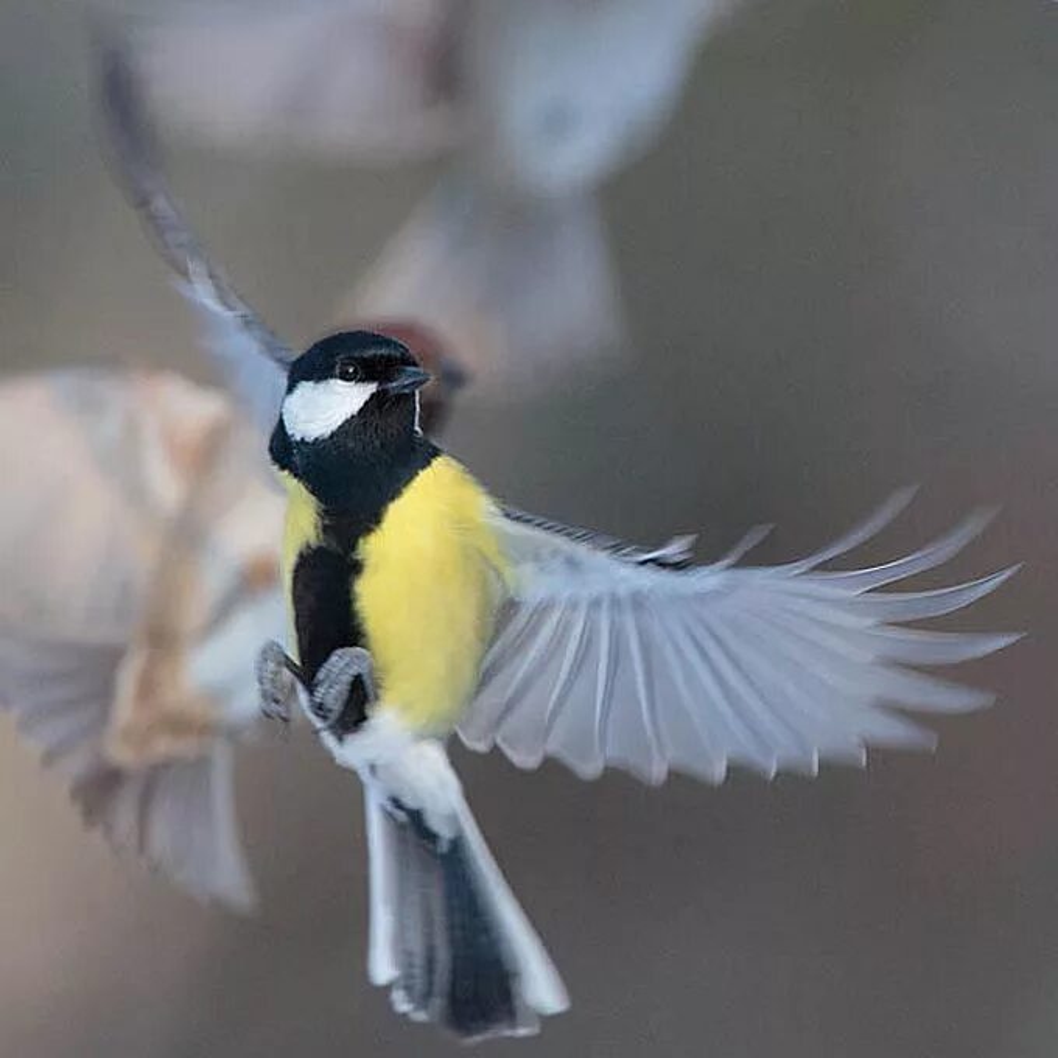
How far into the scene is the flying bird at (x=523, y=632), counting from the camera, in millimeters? 371 millimeters.
